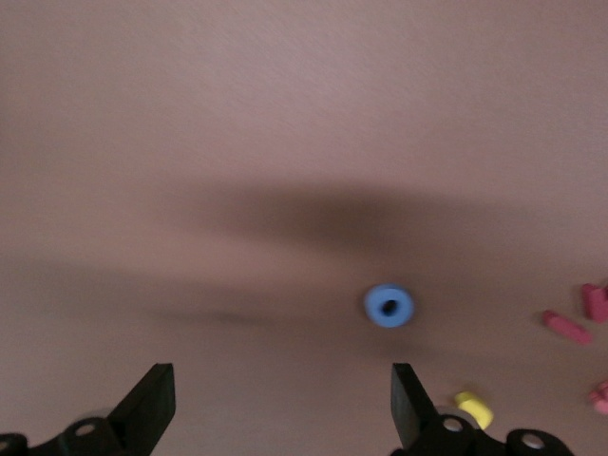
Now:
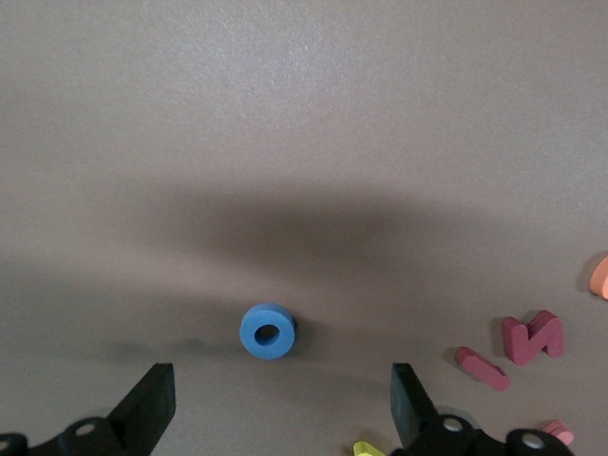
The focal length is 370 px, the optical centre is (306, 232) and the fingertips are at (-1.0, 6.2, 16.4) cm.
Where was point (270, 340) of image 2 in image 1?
[393, 312]
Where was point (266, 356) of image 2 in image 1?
[389, 325]
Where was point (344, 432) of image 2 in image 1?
[449, 384]
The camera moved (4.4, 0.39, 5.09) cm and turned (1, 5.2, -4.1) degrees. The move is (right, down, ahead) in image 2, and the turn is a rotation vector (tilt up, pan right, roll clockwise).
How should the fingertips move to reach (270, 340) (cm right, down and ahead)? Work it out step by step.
In image 1: (393, 312)
Lens distortion: small
Corrected for the turn = (393, 312) rotated by (-1, -5.2, 4.1) degrees = (352, 322)
Shift in x = 352 − 270 = 82 px
Pixels from centre = 352 − 306 = 46 px
Depth = (focal length × move right − pixels from centre × move ahead) ÷ shift = (370 × 4.4 − 46 × 5.09) ÷ 82 = (1628 − 234.14) ÷ 82 = 1393.86 ÷ 82 = 17.0 cm
Right of the camera = (x − centre x) × depth ÷ focal length = (270 − 306) × 17.0 ÷ 370 = -1.7 cm
Down from the camera = (y − centre y) × depth ÷ focal length = (340 − 232) × 17.0 ÷ 370 = 5.0 cm
Offset = (right, down, depth) − fingertips = (-1.7, 5.0, 17.0) − (-1.0, 6.2, 16.4) = (-0.7, -1.2, 0.6) cm
Between the fingers? maybe
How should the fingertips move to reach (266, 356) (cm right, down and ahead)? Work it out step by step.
In image 1: (389, 325)
Lens distortion: small
Corrected for the turn = (389, 325) rotated by (-1, -5.2, 4.1) degrees = (348, 335)
Shift in x = 348 − 266 = 82 px
Pixels from centre = 348 − 306 = 42 px
Depth = (focal length × move right − pixels from centre × move ahead) ÷ shift = (370 × 4.4 − 42 × 5.09) ÷ 82 = (1628 − 213.78) ÷ 82 = 1414.22 ÷ 82 = 17.2 cm
Right of the camera = (x − centre x) × depth ÷ focal length = (266 − 306) × 17.2 ÷ 370 = -1.9 cm
Down from the camera = (y − centre y) × depth ÷ focal length = (356 − 232) × 17.2 ÷ 370 = 5.8 cm
Offset = (right, down, depth) − fingertips = (-1.9, 5.8, 17.2) − (-1.0, 6.2, 16.4) = (-0.9, -0.4, 0.8) cm
Between the fingers? maybe
